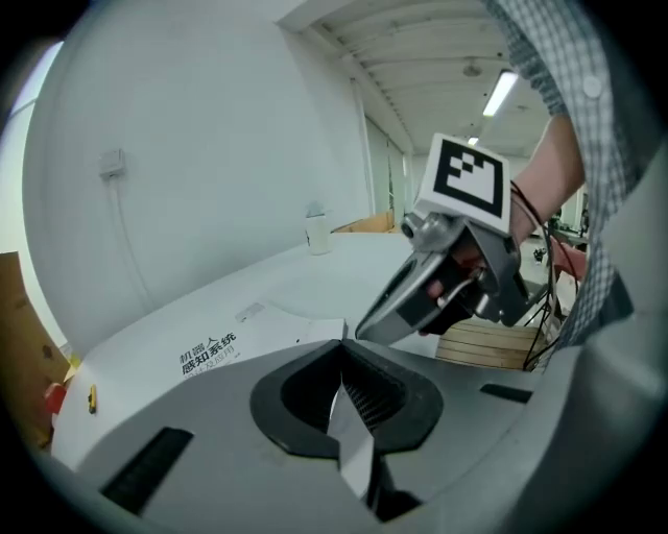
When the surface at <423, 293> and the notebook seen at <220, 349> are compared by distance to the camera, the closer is the surface at <423, 293>.
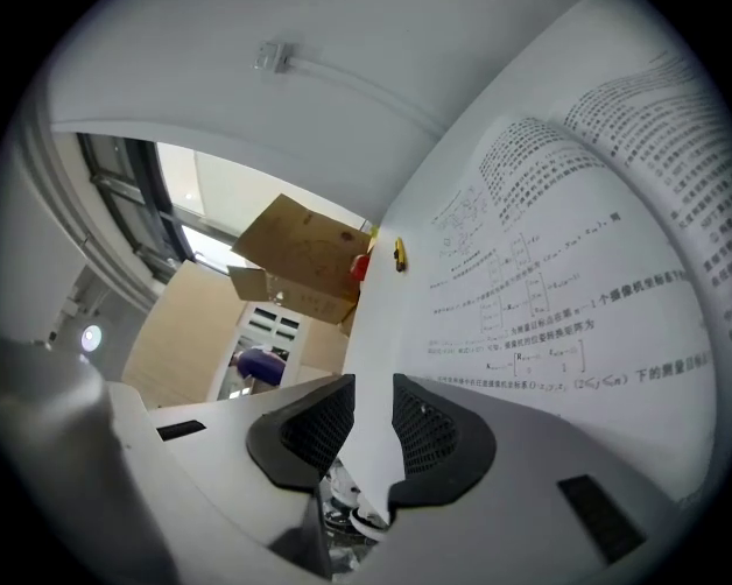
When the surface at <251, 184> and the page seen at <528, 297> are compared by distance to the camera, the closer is the page seen at <528, 297>.
